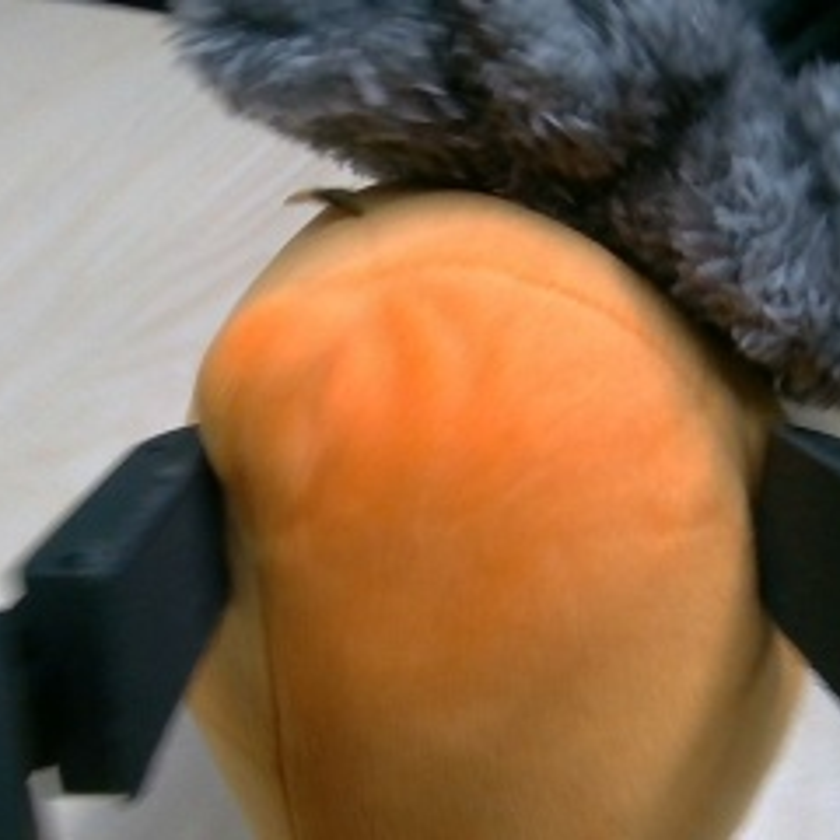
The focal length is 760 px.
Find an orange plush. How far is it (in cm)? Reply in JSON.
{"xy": [502, 670], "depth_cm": 8.2}
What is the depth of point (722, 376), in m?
0.096
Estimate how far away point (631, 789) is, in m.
0.083
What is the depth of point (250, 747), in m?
0.091
